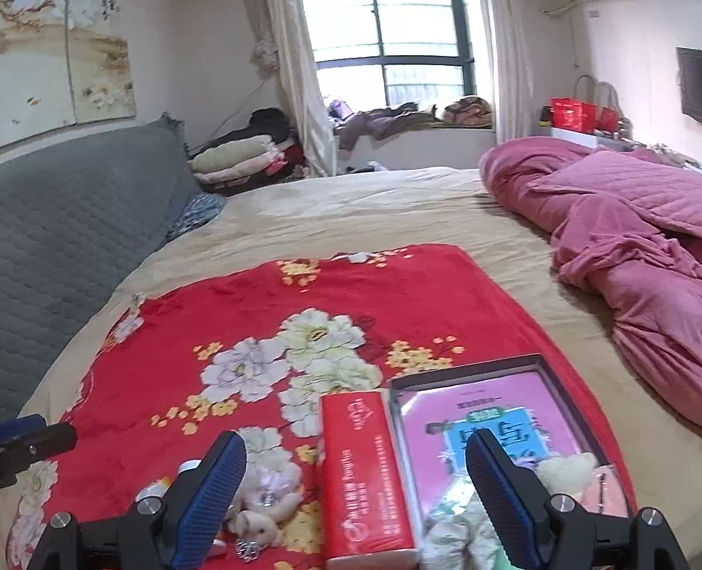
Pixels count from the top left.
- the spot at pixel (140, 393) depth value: 49.8 centimeters
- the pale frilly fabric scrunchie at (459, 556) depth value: 21.1 centimeters
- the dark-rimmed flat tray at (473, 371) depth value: 43.0 centimeters
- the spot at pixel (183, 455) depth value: 37.8 centimeters
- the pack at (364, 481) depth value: 25.1 centimeters
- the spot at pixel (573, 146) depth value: 95.3 centimeters
